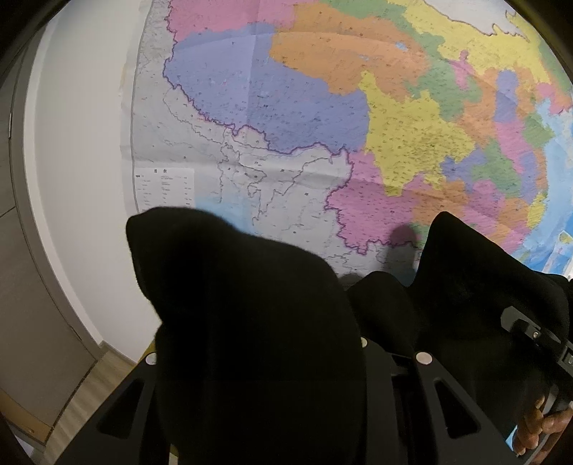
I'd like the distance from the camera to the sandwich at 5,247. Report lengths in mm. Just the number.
No sandwich visible.

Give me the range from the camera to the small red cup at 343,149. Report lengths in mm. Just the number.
No small red cup in view.

